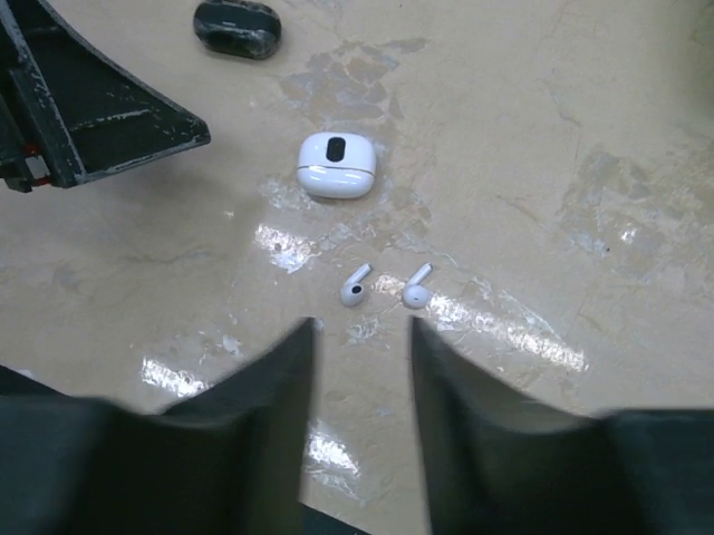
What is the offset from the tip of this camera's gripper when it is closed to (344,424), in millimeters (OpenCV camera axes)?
(-13, 78, 132)

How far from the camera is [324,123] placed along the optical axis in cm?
32.3

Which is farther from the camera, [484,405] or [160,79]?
[160,79]

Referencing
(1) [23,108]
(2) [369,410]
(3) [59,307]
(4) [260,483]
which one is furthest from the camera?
(3) [59,307]

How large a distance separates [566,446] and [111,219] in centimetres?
34.7

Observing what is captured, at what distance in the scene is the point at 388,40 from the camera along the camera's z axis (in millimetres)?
334

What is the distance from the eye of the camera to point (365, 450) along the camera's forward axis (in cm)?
27.8

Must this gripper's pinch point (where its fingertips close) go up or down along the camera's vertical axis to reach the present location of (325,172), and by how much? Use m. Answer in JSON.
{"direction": "up", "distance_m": 0.085}

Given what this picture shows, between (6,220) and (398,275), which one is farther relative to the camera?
(6,220)

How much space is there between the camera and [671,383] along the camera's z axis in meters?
0.277

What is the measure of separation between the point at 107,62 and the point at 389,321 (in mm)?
210

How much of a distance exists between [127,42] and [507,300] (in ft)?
1.153

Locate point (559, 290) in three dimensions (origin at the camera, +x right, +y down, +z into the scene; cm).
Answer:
(12.9, 1.1, 29.1)

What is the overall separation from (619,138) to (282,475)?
32.8cm

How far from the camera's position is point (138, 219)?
1.033ft

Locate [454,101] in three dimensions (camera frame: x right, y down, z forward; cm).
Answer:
(6.5, -12.7, 32.2)

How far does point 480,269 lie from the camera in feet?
0.973

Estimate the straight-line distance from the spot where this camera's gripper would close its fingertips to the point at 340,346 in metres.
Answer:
0.145

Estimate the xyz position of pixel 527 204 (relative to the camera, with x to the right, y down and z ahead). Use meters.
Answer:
(0.112, -0.048, 0.304)

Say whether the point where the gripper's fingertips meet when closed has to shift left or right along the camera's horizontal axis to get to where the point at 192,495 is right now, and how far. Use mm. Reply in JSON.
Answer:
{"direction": "left", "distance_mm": 19}

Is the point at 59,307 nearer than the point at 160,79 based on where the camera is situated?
Yes

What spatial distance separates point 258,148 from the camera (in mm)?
321

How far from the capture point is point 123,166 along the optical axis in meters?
0.220

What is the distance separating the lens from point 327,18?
13.41 inches

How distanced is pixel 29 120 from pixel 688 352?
0.384 metres

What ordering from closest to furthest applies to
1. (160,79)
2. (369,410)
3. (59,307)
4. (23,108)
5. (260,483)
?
(260,483), (23,108), (369,410), (59,307), (160,79)

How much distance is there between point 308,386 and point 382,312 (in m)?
0.172
